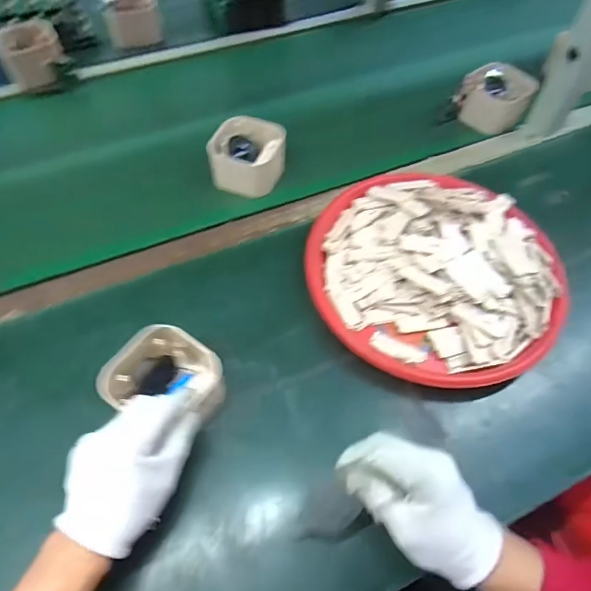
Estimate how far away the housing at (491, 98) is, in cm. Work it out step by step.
Opposite edges: (513, 65), (477, 131)
Real span ≈ 12.1 cm
Span in the image = √((513 − 477)² + (131 − 65)²) = 75 px
Focal length ≈ 440 px
Depth = focal length × real span / span in the image = 440 × 12.1 / 75 = 71.0 cm
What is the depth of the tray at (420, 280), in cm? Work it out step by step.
Opposite edges: (305, 280), (566, 280)
Real span ≈ 30.8 cm
Span in the image = 566 − 305 = 261 px
Depth = focal length × real span / span in the image = 440 × 30.8 / 261 = 51.9 cm
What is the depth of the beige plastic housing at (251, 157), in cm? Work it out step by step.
Opposite edges: (245, 115), (245, 197)
Real span ≈ 11.1 cm
Span in the image = 197 − 115 = 82 px
Depth = focal length × real span / span in the image = 440 × 11.1 / 82 = 59.6 cm
